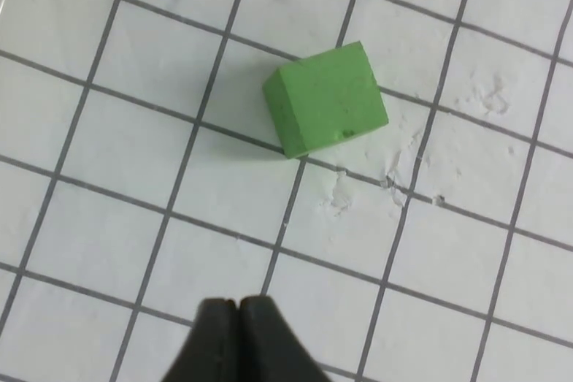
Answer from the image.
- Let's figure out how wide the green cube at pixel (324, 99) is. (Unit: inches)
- 1.8 inches
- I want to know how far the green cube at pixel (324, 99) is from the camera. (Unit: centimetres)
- 25.3 centimetres
